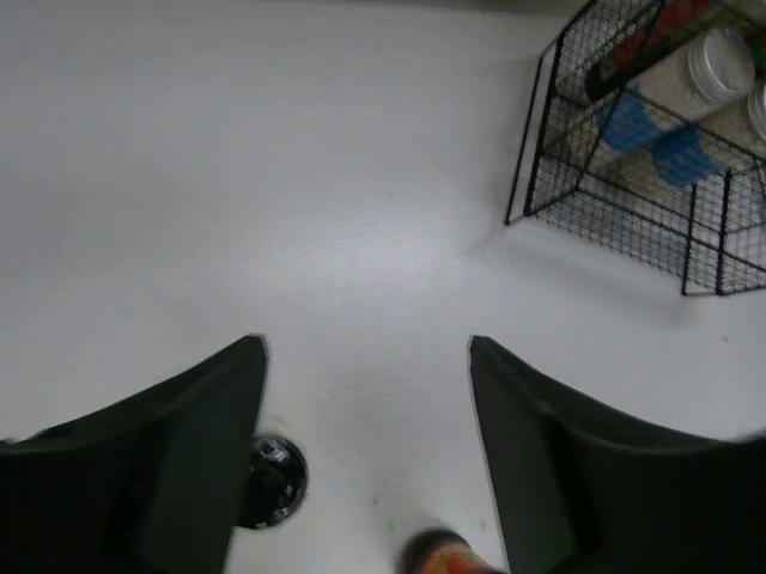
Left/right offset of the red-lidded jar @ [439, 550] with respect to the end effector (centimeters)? The left/right displacement of the red-lidded jar @ [439, 550] relative to the tool tip is 4.9cm right.
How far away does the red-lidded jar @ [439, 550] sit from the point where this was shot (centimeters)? The red-lidded jar @ [439, 550] appears at a camera distance of 37.3cm.
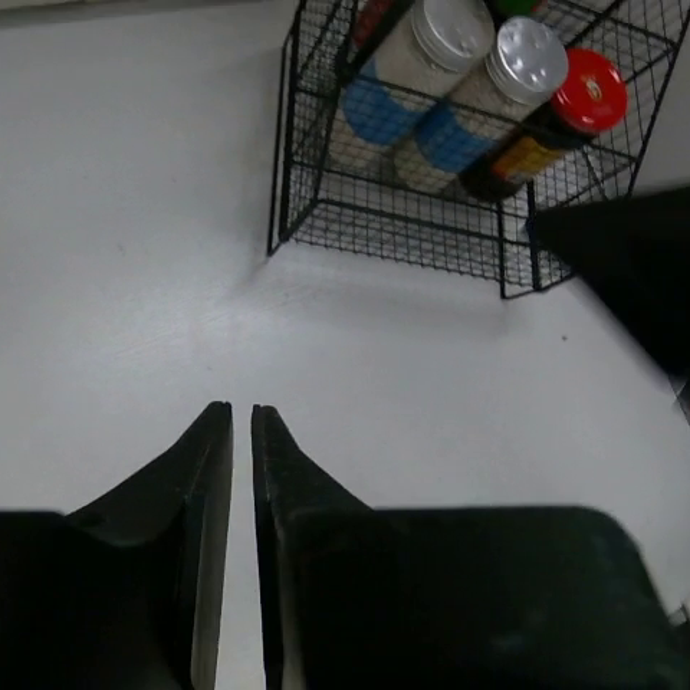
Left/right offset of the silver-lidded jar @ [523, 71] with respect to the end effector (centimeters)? The left/right displacement of the silver-lidded jar @ [523, 71] relative to the tool tip is 17.8cm right.
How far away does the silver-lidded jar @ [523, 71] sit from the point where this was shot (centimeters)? The silver-lidded jar @ [523, 71] appears at a camera distance of 36.7cm.
